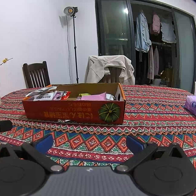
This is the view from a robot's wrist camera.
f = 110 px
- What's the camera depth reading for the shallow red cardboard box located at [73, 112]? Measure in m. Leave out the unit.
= 0.304
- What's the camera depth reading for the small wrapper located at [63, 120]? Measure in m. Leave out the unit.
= 0.320
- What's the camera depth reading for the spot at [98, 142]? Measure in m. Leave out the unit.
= 0.234
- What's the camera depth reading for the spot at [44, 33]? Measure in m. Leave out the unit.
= 1.152
